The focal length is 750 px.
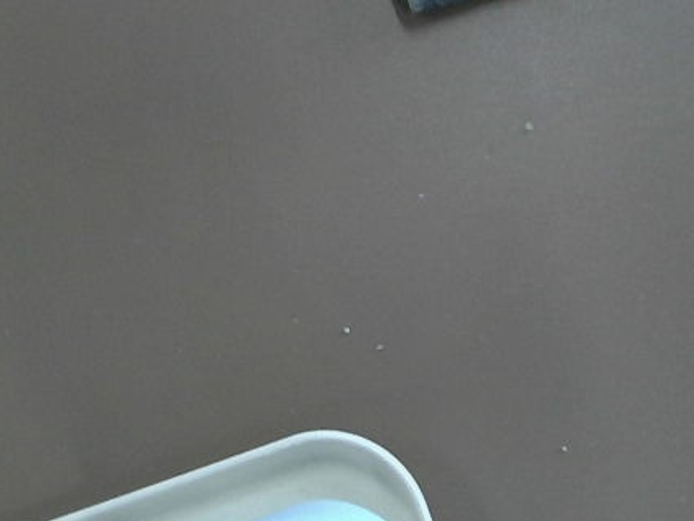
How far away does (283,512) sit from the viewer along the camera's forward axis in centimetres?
24.6

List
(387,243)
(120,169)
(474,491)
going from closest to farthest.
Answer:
(474,491) < (387,243) < (120,169)

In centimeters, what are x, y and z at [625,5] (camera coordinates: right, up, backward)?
(9.8, 9.0, -26.5)

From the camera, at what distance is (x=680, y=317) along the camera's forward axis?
24.2cm

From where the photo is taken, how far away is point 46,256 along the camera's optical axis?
0.935ft

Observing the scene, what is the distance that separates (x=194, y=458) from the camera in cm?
26.1

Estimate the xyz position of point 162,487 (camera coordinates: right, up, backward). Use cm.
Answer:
(-6.3, -7.7, -25.4)

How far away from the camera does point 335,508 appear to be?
244 mm

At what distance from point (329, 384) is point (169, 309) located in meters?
0.065

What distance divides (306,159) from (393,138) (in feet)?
0.107

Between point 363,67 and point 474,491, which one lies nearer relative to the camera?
point 474,491

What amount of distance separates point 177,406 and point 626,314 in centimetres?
15.8

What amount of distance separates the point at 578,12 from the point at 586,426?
14.5cm

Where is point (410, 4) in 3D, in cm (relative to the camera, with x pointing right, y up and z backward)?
(2.3, 9.2, -27.2)

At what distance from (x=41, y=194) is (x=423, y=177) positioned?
5.70 inches

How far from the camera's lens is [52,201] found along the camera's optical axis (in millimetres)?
289

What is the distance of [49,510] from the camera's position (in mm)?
267

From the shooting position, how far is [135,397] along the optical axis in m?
0.269

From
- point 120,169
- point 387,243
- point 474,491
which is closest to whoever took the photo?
point 474,491

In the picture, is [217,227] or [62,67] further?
[62,67]

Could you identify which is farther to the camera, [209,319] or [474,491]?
[209,319]

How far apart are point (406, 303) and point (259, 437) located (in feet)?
0.227

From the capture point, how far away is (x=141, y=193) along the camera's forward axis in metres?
0.283
